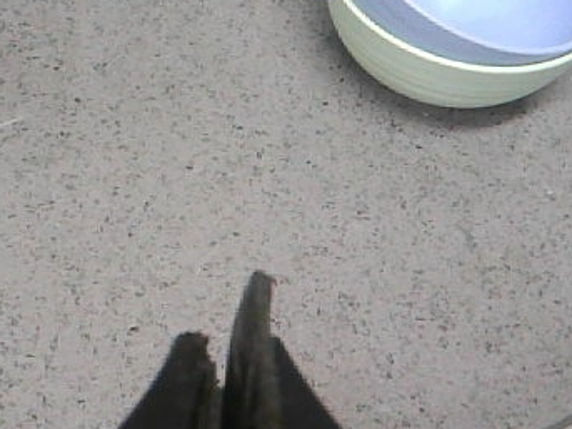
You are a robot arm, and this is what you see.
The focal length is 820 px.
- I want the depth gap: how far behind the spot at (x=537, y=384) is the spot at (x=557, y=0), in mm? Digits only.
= 65
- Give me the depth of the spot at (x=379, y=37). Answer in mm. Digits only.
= 352
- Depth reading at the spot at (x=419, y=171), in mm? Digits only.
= 383
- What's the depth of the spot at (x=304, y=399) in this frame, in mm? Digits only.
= 94
